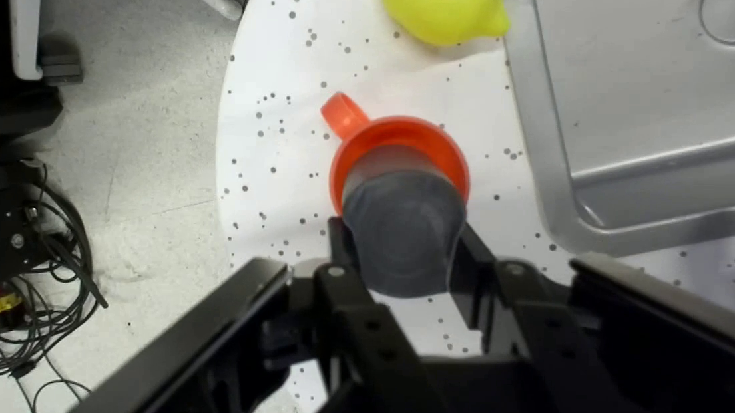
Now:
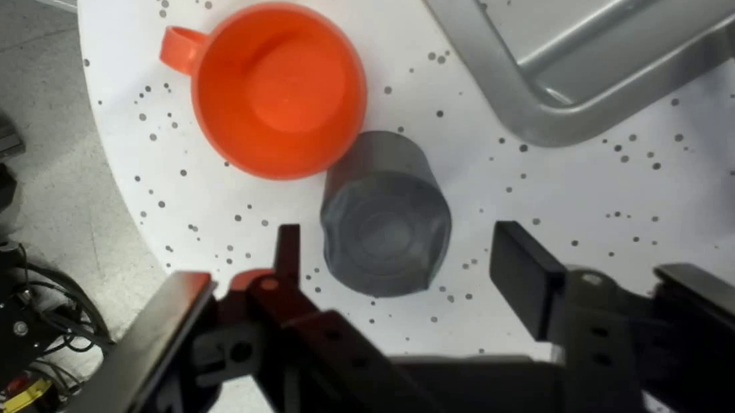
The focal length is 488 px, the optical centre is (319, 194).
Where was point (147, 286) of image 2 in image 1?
[144, 243]
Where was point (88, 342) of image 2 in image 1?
[72, 274]
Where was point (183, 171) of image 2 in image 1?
[273, 169]
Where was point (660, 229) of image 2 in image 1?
hidden
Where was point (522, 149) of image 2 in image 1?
[551, 248]
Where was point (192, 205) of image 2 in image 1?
[269, 198]
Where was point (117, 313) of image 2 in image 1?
[106, 258]
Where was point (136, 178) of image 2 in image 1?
[233, 161]
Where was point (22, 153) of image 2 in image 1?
[78, 84]
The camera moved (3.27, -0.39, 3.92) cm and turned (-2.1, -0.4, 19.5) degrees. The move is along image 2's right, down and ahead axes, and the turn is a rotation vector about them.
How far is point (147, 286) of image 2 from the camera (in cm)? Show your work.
Match in image 1: (144, 243)
Lens distortion: small
Corrected for the turn = (144, 243) rotated by (2.1, 0.4, -19.5) degrees = (172, 280)
Parallax in x = 172 - 147 = 25 px
Pixels from centre = 172 - 319 = -147 px
Depth = (focal length * move right - pixels from centre * move ahead) / parallax = (488 * 3.27 - (-147) * 3.92) / 25 = (1595.76 - (-576.24)) / 25 = 2172 / 25 = 86.9 cm
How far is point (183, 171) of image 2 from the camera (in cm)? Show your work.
Match in image 1: (273, 169)
Lens distortion: small
Corrected for the turn = (273, 169) rotated by (2.1, 0.4, -19.5) degrees = (268, 168)
Parallax in x = 268 - 183 = 85 px
Pixels from centre = 268 - 319 = -51 px
Depth = (focal length * move right - pixels from centre * move ahead) / parallax = (488 * 3.27 - (-51) * 3.92) / 85 = (1595.76 - (-199.92)) / 85 = 1795.68 / 85 = 21.1 cm
